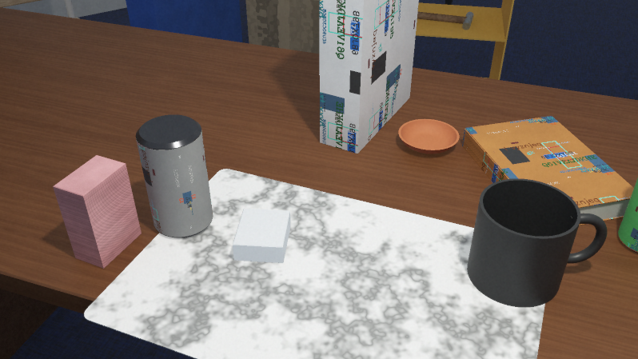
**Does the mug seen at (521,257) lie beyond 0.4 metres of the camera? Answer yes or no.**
yes

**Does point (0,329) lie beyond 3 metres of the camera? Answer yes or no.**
no

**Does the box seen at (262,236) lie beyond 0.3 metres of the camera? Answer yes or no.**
yes

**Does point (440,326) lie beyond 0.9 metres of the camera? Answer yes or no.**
no

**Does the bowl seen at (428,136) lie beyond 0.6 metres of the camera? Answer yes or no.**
yes

